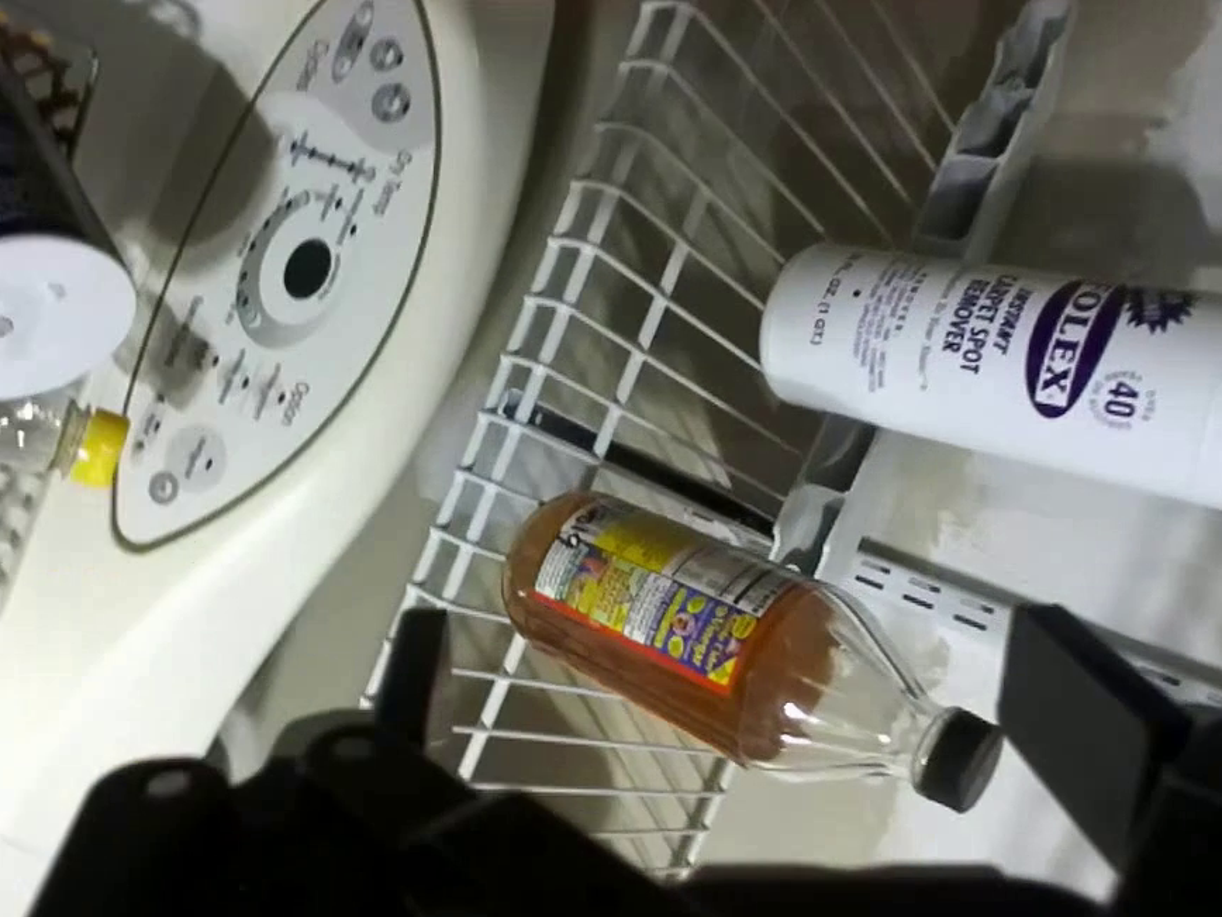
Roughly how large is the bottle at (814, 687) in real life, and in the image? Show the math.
Physical size ≈ 18.0 cm
Edges: (507, 556), (994, 764)
Size in pixels = sqrt((994 - 507)^2 + (764 - 556)^2) = 530 px
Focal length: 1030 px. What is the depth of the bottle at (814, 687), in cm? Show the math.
Distance = focal length * physical size / size in pixels = 1030 * 18.0 / 530 = 35.0 cm
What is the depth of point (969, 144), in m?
0.559
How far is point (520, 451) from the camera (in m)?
0.412
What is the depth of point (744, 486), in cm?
53.7
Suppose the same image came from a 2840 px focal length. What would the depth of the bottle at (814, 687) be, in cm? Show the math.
Distance = focal length * physical size / size in pixels = 2840 * 18.0 / 530 = 96.5 cm
